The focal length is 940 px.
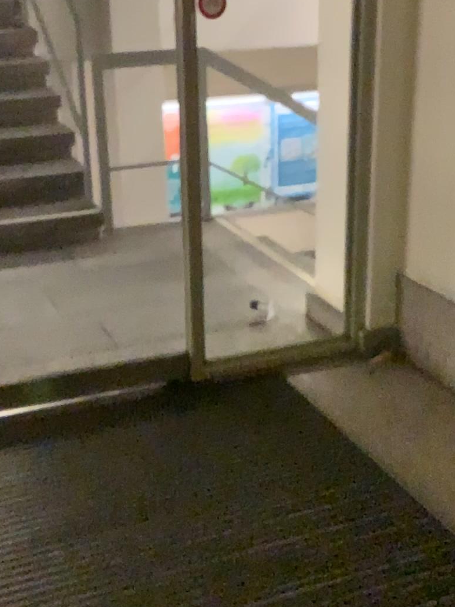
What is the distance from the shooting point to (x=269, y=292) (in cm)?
418

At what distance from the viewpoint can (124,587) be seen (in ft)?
7.54

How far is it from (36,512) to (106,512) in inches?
7.6

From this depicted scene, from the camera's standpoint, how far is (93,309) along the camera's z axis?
13.3 ft

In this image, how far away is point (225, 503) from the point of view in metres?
2.63

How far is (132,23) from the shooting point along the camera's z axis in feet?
16.0

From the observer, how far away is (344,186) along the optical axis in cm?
339

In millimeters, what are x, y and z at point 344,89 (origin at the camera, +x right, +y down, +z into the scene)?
(411, -752, 3294)

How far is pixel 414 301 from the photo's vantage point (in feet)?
11.2

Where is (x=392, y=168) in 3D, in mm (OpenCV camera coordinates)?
(581, -473, 3309)

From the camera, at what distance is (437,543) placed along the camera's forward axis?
2.43 meters

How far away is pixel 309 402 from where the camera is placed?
3.19 meters

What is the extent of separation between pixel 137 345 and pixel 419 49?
1.54 meters

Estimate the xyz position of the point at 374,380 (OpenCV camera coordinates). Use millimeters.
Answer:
(519, 269, 3350)
